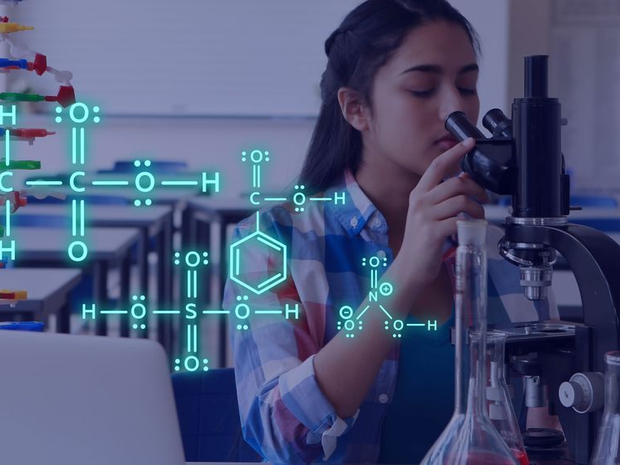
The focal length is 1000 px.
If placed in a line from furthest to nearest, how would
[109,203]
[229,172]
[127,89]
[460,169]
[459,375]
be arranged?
[127,89] → [109,203] → [229,172] → [460,169] → [459,375]

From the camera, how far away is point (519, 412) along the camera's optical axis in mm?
1061

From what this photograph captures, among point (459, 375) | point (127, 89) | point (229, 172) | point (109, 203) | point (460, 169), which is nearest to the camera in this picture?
point (459, 375)

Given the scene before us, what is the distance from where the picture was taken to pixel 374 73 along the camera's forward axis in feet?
3.72

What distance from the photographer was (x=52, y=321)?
401 cm

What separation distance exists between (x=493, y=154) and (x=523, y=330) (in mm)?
159

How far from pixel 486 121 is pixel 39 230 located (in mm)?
2243

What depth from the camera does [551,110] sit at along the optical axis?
2.83ft

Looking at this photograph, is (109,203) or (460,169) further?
(109,203)

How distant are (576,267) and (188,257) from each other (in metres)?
0.47

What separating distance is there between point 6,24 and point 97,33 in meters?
4.01

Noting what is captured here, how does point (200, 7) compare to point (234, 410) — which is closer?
point (234, 410)

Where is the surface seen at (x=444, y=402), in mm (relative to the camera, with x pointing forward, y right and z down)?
(1185, 158, 201)

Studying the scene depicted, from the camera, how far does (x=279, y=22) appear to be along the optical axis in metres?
6.01

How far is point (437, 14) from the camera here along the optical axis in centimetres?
115

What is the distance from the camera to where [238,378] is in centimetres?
120

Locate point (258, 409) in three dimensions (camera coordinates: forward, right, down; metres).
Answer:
(1.16, -0.06, 0.20)

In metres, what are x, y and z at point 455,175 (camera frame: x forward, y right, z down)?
(0.97, 0.14, -0.05)

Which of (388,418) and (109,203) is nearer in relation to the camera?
(388,418)

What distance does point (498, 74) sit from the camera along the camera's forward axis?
5.76 m

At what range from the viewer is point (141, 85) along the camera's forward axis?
19.3ft

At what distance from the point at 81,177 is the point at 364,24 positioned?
38 cm

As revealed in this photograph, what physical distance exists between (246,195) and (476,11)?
395 centimetres
